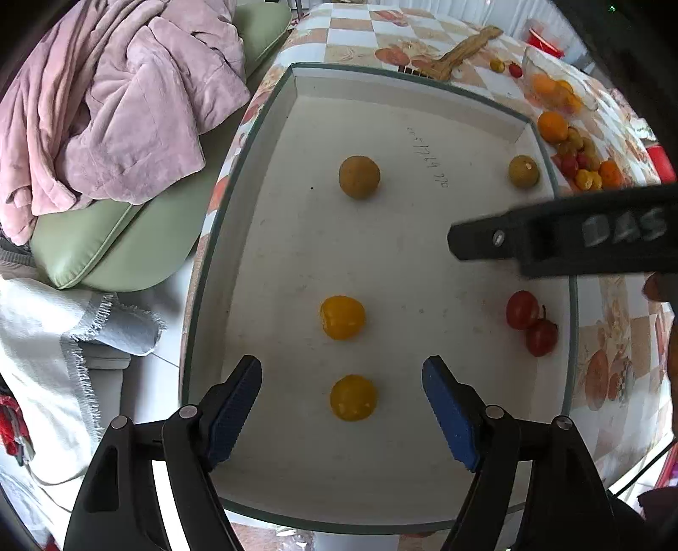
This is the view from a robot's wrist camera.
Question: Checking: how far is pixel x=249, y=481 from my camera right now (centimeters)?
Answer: 11.6

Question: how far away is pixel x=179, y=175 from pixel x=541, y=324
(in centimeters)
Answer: 55.0

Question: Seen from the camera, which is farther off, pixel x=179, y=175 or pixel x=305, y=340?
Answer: pixel x=179, y=175

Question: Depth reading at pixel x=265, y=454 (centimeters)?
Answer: 12.1

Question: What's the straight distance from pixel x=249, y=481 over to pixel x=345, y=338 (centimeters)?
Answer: 10.5

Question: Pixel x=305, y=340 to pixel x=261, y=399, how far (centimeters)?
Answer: 4.2

